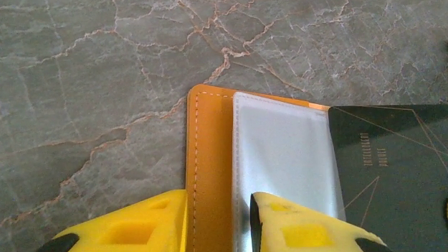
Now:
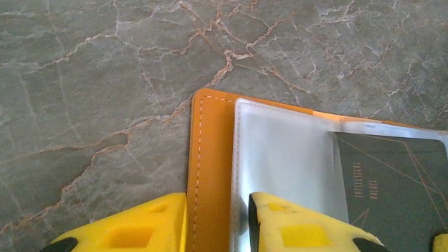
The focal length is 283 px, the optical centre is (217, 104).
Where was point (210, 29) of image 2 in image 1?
[208, 26]
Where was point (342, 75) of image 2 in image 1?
[336, 74]
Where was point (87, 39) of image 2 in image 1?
[86, 34]
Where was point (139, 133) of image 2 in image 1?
[138, 128]
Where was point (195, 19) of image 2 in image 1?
[193, 16]
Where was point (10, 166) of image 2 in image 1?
[8, 160]
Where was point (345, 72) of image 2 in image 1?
[339, 72]
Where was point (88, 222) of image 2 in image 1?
[87, 217]
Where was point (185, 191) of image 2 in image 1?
[183, 186]
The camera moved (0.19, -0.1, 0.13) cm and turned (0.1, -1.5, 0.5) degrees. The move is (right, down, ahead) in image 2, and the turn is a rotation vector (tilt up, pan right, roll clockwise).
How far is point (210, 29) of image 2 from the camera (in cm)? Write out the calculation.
Match in image 1: (208, 26)
Lens distortion: small
Without the rotation = (208, 26) rotated by (-0.1, 1.5, -0.5) degrees = (215, 27)
Parallax in x = 215 - 210 = 5 px, too small to triangulate
Depth by eye ~ 12.1 cm
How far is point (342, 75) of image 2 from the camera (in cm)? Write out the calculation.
Match in image 1: (336, 74)
Lens distortion: small
Without the rotation = (336, 74) rotated by (-0.1, 1.5, -0.5) degrees = (345, 73)
Parallax in x = 345 - 342 = 3 px, too small to triangulate
Depth by eye ~ 15.0 cm
